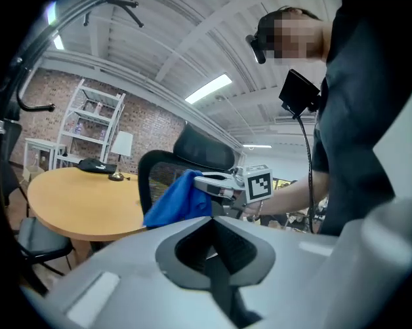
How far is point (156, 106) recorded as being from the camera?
232.3 cm

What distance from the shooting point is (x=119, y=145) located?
59.9cm

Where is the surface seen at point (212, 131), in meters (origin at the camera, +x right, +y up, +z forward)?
(0.258, 1.257, 3.639)

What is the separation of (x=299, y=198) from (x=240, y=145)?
14.152ft

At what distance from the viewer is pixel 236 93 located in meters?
2.026

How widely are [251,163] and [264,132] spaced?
188.1 cm

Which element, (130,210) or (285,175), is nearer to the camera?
(130,210)

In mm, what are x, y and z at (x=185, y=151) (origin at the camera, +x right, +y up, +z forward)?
(-76, 47, 361)

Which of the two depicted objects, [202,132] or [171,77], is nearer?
[171,77]

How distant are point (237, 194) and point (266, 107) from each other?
284.9 centimetres

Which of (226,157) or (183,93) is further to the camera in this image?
(183,93)

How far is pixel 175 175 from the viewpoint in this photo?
1.064 feet

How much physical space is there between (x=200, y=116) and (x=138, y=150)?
2004 millimetres

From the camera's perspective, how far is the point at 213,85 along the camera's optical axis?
139.9 cm

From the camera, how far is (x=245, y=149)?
466.6 centimetres

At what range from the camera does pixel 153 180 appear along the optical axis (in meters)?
0.256

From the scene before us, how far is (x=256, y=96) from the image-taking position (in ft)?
5.810
